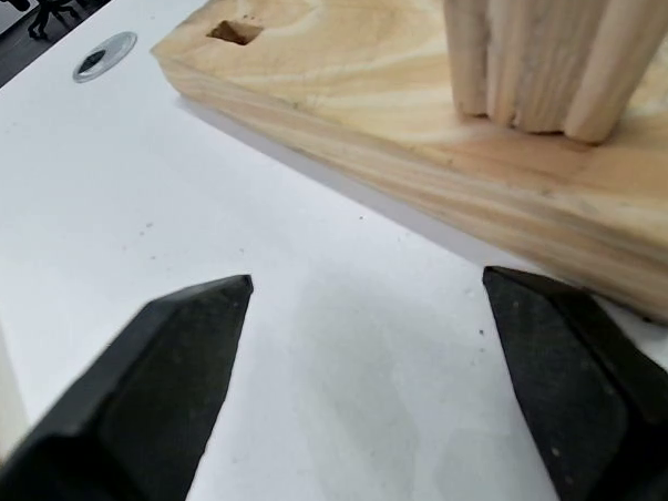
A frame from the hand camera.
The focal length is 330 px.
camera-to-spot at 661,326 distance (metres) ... 0.082
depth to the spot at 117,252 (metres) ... 0.161
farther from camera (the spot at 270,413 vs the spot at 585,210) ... spot at 270,413
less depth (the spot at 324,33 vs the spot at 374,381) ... spot at 374,381
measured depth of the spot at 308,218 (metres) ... 0.138
